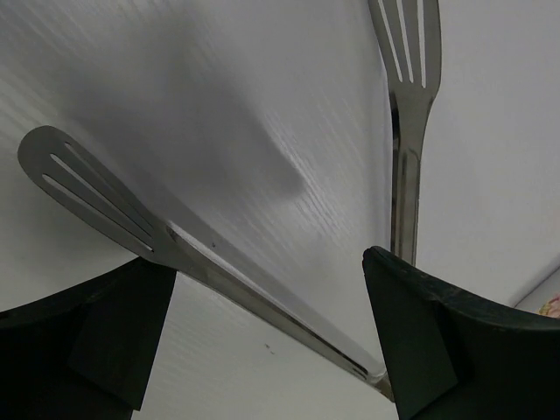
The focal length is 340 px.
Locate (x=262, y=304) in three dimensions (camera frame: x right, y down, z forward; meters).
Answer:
(-0.011, 0.050, 0.191)

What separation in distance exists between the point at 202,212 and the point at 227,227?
1.5cm

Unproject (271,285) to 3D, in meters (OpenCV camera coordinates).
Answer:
(-0.006, 0.039, 0.187)

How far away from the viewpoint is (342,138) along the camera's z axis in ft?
0.54

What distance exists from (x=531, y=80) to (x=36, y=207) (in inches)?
9.92

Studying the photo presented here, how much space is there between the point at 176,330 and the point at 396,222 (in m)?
0.14

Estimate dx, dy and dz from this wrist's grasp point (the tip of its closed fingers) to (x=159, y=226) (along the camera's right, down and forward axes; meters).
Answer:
(-0.049, -0.011, 0.002)

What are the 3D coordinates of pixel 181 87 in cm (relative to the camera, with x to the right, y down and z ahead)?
(-3.9, -4.9, 13.1)

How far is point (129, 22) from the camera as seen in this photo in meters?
0.12

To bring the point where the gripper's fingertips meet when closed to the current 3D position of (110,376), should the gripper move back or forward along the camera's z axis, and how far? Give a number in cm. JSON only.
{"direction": "back", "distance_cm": 5.4}

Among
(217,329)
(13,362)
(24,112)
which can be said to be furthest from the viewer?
(217,329)

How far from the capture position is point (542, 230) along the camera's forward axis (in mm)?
252

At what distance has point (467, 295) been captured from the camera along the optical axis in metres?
0.09

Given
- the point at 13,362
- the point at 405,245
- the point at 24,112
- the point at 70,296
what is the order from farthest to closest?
the point at 405,245 > the point at 24,112 > the point at 70,296 > the point at 13,362

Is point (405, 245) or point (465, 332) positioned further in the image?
point (405, 245)

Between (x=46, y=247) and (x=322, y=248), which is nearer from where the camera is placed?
(x=46, y=247)

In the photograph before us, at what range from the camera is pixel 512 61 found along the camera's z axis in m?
0.18

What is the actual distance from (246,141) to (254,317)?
99 millimetres

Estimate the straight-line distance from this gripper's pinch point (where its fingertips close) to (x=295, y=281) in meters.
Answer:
0.05

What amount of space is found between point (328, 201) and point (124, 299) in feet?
0.35

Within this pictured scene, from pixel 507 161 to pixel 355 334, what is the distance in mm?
146

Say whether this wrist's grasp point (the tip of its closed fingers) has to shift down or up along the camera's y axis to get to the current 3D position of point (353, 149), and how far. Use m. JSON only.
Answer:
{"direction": "up", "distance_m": 0.049}

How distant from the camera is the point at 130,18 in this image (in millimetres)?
117

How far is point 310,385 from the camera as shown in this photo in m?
0.24

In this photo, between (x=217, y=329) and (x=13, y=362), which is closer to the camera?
(x=13, y=362)

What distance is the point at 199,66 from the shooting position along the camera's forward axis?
0.427 ft

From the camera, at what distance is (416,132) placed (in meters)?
0.17
